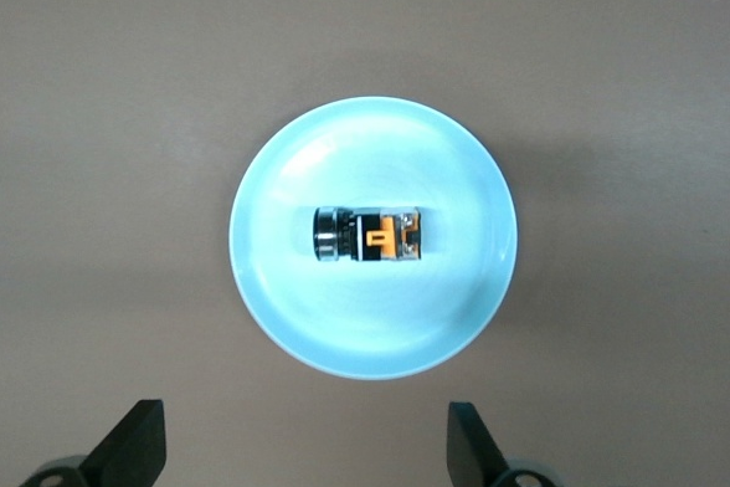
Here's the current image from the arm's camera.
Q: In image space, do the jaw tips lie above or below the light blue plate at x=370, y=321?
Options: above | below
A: below
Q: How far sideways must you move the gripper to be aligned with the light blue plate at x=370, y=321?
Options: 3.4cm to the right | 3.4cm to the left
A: 3.4cm to the right
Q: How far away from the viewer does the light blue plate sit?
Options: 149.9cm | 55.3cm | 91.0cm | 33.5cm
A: 33.5cm
